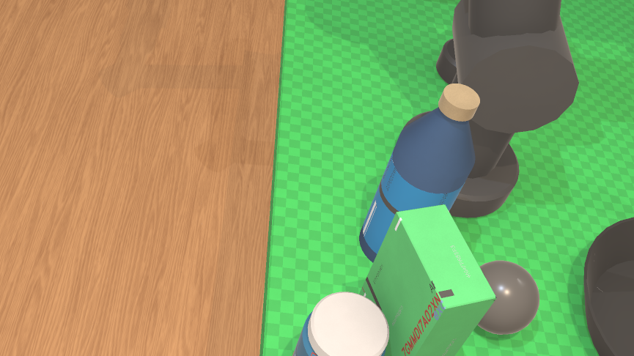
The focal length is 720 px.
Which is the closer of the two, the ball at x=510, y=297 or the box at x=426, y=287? box
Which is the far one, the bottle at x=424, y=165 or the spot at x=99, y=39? spot at x=99, y=39
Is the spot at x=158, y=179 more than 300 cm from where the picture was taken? no
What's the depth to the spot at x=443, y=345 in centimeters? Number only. 50.3
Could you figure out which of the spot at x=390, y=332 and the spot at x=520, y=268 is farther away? spot at x=520, y=268
